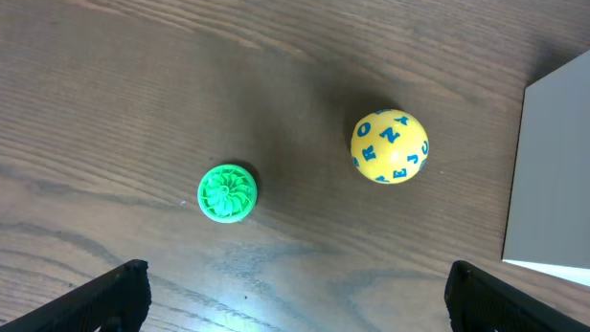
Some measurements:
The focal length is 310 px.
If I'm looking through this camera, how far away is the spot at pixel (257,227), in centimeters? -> 29.1 cm.
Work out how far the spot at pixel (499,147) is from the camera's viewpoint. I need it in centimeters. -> 31.7 cm.
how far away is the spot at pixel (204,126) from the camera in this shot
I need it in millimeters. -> 310 mm.
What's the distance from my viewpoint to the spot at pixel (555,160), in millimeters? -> 263 mm.
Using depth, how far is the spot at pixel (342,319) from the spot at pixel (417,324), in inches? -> 2.7 in.
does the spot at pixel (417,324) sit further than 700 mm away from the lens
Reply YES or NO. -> NO.
